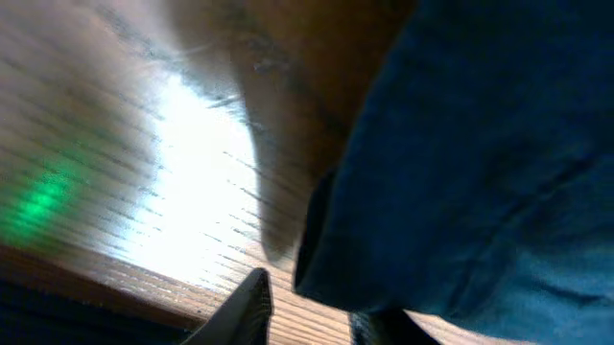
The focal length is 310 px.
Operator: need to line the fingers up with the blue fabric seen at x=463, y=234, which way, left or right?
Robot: Right
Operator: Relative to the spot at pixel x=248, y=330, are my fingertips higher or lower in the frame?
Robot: Higher
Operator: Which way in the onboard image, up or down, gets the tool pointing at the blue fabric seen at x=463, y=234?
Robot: Up
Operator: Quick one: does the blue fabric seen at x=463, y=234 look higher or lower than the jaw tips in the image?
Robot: Higher
